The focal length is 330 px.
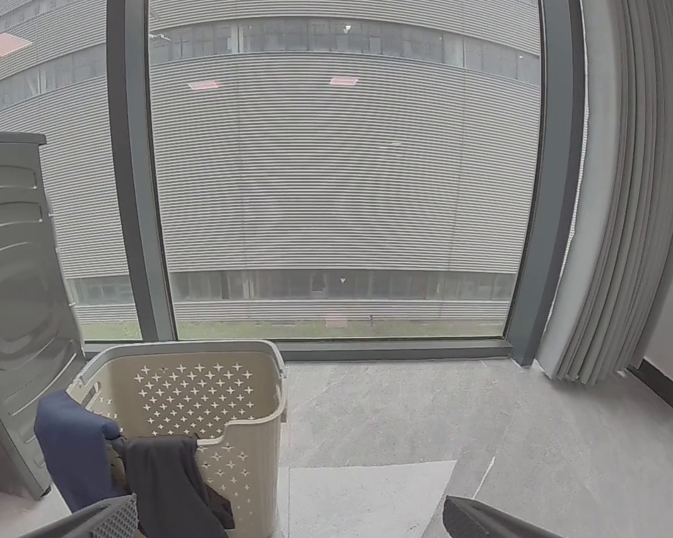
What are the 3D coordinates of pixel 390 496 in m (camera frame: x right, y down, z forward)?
(0.143, 0.514, 0.644)

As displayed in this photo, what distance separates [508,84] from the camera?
113.1 cm

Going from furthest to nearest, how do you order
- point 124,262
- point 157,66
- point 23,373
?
point 124,262 > point 157,66 > point 23,373

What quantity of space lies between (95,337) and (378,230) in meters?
1.25

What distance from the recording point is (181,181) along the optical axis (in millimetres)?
1058

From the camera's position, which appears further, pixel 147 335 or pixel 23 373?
pixel 147 335

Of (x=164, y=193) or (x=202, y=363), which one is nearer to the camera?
(x=202, y=363)

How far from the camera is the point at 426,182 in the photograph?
3.918ft

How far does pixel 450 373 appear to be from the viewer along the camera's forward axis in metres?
1.20

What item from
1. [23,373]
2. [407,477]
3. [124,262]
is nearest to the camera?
[23,373]

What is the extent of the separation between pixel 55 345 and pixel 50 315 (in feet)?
0.26

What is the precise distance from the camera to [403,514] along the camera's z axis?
1.953ft

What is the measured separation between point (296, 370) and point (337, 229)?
20.93 inches

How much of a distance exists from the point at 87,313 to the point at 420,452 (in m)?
1.35

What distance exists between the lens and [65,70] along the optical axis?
2.789 ft

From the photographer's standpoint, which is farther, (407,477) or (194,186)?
(194,186)

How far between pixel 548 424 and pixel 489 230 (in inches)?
29.07

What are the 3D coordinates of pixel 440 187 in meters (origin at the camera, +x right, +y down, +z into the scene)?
(0.381, -0.304, 1.205)

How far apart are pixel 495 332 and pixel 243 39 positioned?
1.50 m

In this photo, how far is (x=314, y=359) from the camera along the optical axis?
1216mm

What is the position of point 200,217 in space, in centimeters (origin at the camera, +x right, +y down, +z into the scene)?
(-47.2, -19.3, 110.3)

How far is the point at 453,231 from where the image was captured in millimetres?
1261

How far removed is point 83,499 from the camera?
31.5 centimetres
